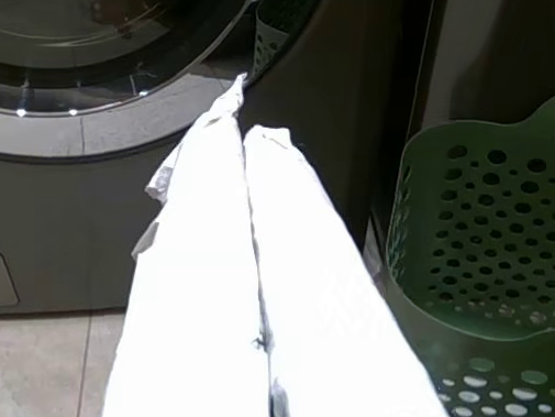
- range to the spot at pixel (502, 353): 0.613 metres
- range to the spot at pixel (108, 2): 0.652 metres
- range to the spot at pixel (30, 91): 0.702 metres
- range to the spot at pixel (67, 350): 0.936 metres
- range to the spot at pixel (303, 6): 0.677 metres
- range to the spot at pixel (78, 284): 0.917 metres
